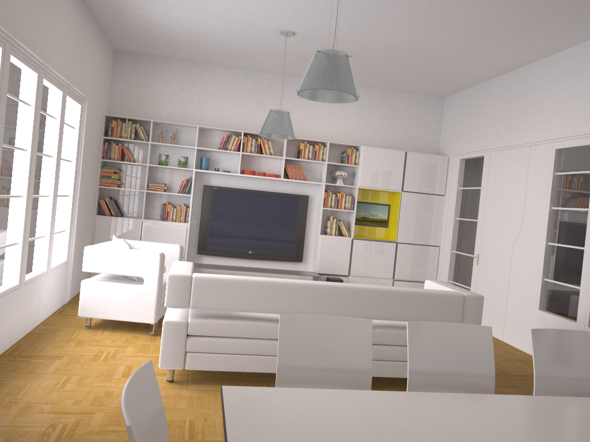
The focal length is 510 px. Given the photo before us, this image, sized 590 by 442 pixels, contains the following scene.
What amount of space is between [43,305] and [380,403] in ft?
14.4

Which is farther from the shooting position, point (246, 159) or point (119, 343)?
point (246, 159)

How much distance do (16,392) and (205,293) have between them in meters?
1.42

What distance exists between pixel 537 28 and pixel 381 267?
4.18m

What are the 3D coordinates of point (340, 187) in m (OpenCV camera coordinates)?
(0.74, -0.36, 8.30)

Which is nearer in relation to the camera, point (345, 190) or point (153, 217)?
point (153, 217)

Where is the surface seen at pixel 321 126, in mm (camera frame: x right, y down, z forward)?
(426, -1366, 8300)

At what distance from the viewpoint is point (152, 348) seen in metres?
4.75

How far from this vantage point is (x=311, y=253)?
825 centimetres

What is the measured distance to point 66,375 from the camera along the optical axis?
3878 millimetres

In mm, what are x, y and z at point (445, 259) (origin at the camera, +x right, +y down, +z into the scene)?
(2383, 784, 8080)

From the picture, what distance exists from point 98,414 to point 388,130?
6502mm

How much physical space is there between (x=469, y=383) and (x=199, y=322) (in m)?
2.07

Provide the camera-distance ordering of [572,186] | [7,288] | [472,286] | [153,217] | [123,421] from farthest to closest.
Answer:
[153,217] → [472,286] → [572,186] → [7,288] → [123,421]

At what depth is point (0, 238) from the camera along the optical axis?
13.4ft

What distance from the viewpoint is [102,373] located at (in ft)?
13.1

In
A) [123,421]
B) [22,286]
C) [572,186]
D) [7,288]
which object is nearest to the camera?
[123,421]

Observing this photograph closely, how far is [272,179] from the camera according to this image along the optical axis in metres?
7.82

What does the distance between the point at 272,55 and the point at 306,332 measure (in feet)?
17.8

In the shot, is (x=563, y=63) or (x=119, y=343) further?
(x=563, y=63)

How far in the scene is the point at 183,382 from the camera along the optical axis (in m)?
3.97

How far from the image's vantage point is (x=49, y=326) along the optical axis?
202 inches

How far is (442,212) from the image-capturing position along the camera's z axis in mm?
8307
